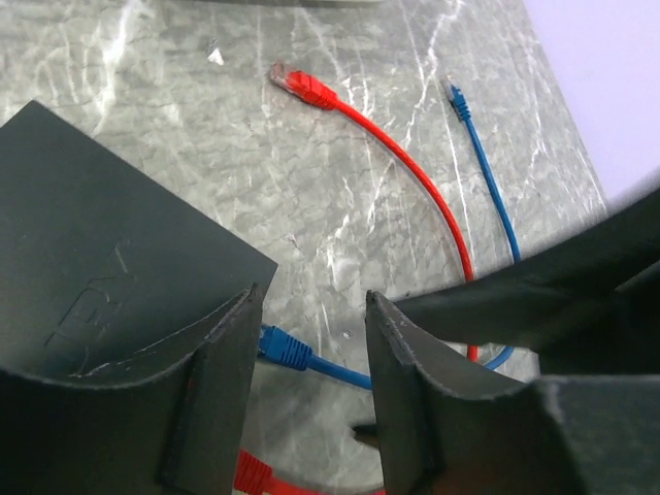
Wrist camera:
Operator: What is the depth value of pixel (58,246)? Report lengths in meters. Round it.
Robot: approx. 0.12 meters
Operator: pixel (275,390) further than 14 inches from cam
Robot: nope
